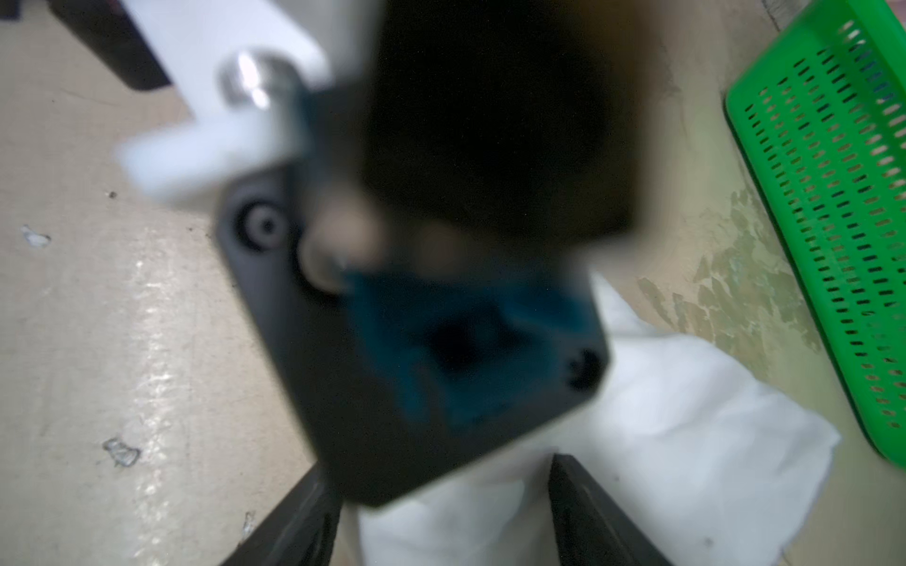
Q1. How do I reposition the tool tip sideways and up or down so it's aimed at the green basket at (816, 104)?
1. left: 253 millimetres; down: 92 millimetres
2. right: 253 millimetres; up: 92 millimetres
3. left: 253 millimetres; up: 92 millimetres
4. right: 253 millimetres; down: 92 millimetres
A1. 2

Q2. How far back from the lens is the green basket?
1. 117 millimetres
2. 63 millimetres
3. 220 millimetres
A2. 3

